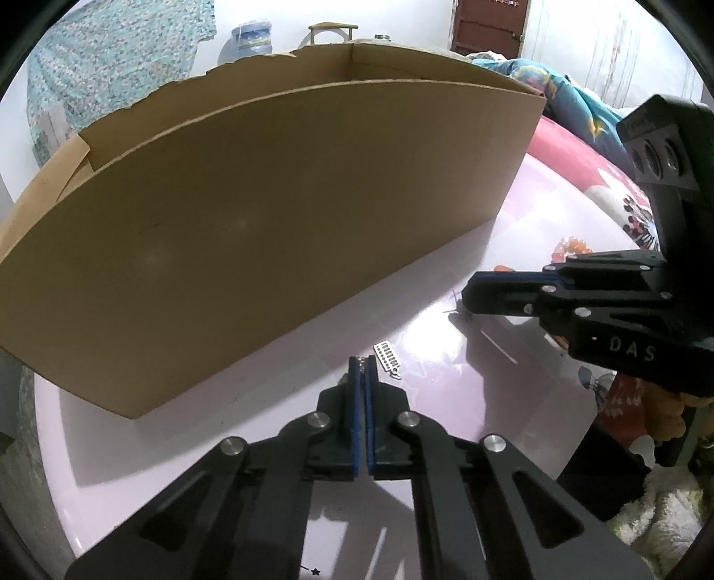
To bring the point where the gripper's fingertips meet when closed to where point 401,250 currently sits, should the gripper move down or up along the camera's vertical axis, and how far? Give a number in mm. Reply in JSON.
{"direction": "up", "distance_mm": 62}

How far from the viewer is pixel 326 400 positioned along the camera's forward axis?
0.091m

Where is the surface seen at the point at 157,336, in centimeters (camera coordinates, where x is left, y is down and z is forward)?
(7.1, 1.3, 7.9)

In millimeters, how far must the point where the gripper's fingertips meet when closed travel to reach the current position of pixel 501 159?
146

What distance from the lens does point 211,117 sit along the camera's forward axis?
0.043m

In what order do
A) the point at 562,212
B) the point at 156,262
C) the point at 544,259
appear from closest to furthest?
the point at 156,262
the point at 544,259
the point at 562,212

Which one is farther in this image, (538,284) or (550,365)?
(550,365)

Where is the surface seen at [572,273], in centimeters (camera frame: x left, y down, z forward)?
(-11.4, -1.4, 11.2)

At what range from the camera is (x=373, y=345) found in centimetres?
13.6

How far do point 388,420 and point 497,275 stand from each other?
0.304 ft

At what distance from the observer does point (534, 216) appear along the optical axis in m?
0.203

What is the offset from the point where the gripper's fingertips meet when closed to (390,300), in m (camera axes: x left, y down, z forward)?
(-0.018, -0.035, 0.019)

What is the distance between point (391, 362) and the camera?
131mm

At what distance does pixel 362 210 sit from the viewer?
99mm

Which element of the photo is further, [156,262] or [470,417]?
[470,417]

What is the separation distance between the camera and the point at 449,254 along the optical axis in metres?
0.171

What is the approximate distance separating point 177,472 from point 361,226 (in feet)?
0.472

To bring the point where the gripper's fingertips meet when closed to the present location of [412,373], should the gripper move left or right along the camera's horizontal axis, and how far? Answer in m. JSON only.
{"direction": "right", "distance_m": 0.027}

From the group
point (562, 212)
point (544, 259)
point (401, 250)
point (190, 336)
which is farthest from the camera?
point (562, 212)

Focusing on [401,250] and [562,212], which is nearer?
[401,250]

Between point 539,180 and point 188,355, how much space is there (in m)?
0.339

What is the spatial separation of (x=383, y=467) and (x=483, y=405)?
3.08 inches

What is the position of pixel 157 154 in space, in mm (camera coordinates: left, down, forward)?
(43, -31, 41)

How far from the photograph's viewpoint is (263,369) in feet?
0.411

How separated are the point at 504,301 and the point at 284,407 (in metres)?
0.116

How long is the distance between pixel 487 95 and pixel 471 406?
0.468ft

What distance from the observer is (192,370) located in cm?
10.6
